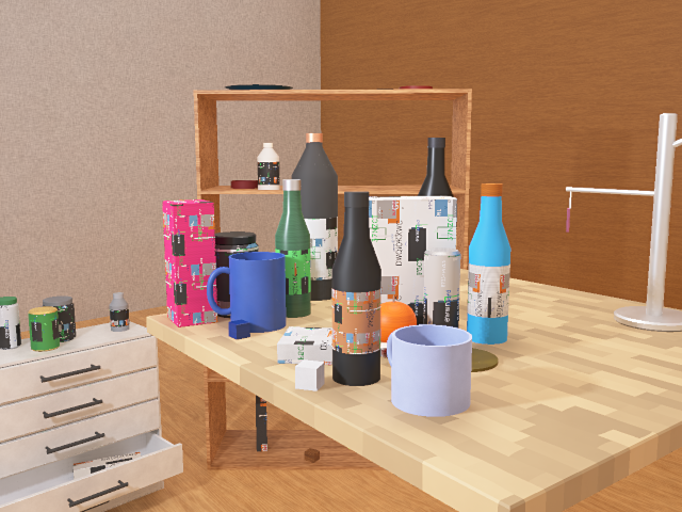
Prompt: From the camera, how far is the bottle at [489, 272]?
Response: 955 millimetres.

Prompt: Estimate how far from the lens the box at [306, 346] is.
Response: 878 millimetres.

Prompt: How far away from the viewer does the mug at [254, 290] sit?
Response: 1025 millimetres.

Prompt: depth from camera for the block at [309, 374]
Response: 784 millimetres.

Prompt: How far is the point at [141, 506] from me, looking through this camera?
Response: 1981 millimetres.

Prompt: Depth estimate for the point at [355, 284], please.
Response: 781 millimetres.

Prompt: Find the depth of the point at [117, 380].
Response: 1923 millimetres.

